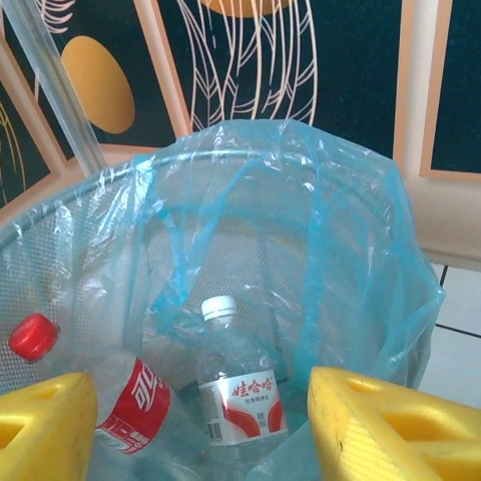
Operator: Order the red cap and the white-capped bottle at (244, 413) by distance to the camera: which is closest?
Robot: The red cap.
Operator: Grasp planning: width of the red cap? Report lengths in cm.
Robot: 2.7 cm.
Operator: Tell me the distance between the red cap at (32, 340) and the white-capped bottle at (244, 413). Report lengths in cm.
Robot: 16.9 cm.
